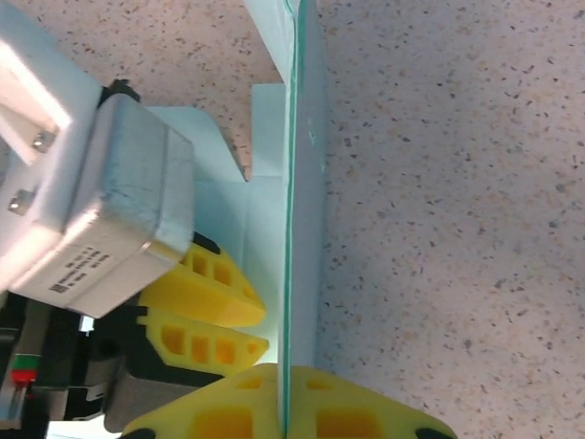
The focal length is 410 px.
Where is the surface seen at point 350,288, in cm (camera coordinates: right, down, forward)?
(2.8, 3.4, 20.0)

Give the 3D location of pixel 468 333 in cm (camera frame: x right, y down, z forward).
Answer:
(8.2, 5.3, 19.1)

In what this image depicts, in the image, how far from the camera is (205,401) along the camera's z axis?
71 mm

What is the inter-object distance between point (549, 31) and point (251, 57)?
14.8 cm

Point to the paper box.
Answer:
(305, 134)

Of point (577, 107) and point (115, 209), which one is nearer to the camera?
point (115, 209)

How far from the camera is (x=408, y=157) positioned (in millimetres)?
205

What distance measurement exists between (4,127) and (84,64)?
16.5 centimetres

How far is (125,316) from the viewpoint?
0.133 m

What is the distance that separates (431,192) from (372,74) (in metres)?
0.067

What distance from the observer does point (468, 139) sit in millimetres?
202

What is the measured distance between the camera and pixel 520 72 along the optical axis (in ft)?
0.666

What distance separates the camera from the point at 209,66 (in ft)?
0.736

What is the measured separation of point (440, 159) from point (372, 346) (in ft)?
0.315

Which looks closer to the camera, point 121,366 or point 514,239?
point 121,366

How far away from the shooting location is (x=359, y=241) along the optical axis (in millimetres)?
203

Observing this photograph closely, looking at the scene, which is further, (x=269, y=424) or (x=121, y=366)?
(x=121, y=366)

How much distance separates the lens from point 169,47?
0.229 m
